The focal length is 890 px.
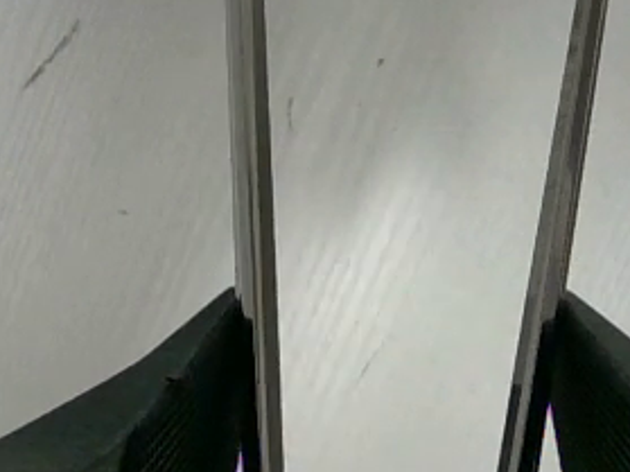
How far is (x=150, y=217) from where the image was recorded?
261 mm

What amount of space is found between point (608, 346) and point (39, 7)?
185 mm

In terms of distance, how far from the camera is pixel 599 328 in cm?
12.3

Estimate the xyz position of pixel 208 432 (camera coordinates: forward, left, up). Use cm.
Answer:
(11.5, 1.3, -2.5)

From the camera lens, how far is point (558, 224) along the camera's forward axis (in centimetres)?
25.7

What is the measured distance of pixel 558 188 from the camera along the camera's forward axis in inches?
9.96

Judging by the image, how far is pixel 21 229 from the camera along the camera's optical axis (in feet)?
0.864

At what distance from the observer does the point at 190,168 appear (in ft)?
0.838

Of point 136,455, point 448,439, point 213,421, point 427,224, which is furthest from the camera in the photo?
point 448,439

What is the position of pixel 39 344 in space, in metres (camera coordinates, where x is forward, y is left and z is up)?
(0.275, 0.081, -0.032)

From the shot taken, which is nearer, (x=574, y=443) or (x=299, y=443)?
(x=574, y=443)

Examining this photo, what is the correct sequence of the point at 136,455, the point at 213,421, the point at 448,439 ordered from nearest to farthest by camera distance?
the point at 136,455 < the point at 213,421 < the point at 448,439

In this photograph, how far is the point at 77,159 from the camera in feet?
0.840

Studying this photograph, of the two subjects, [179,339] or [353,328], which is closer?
[179,339]

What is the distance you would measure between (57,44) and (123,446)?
181 millimetres

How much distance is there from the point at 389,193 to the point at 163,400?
163 mm

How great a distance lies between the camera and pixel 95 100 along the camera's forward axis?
25.0 cm

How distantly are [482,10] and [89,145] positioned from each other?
11.5 cm

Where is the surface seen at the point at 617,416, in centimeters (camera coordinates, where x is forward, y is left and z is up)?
(9.7, -3.4, -2.0)

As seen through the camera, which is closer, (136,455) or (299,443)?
(136,455)

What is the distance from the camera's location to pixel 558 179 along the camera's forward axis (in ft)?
0.827

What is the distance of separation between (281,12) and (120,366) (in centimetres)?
11.7

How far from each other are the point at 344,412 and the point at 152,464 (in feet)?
0.633
